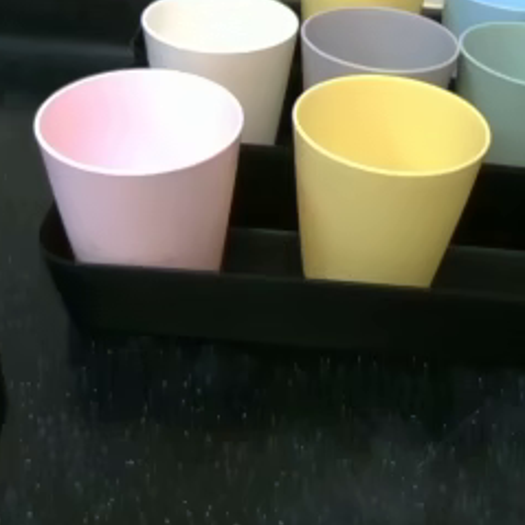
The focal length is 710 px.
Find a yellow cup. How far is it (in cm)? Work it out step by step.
Position in the image: (389, 181)
Endpoints: (295, 180), (475, 180)
Span in pixels = 475 - 295 = 180 px
Real span ≈ 6.8 cm
Distance from the camera = focal length · real span / span in pixels = 710 · 6.8 / 180 = 26.8 cm
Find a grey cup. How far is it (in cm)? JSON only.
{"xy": [378, 47], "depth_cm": 37.9}
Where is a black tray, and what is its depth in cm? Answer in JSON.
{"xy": [385, 313], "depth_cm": 27.7}
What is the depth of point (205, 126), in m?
0.298
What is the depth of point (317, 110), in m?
0.303
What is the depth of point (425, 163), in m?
0.312
